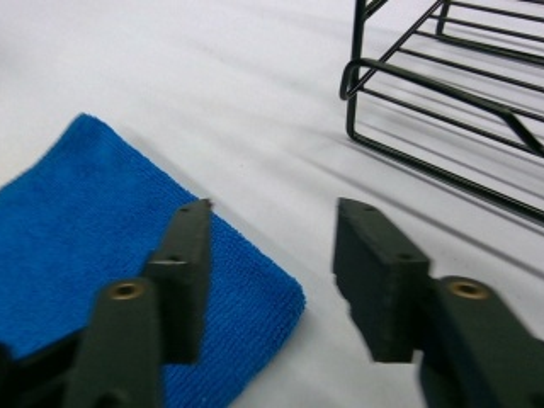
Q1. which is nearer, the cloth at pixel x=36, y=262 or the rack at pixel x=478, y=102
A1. The rack sits closer.

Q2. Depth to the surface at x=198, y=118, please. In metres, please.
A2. Close to 0.223 m.

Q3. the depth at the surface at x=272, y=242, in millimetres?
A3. I'd estimate 168 mm.

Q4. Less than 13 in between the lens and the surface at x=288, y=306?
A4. Yes.

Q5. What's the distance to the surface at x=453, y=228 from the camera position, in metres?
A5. 0.165 m, roughly.

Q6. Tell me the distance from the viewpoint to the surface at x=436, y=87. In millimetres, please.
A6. Somewhere near 134 mm.

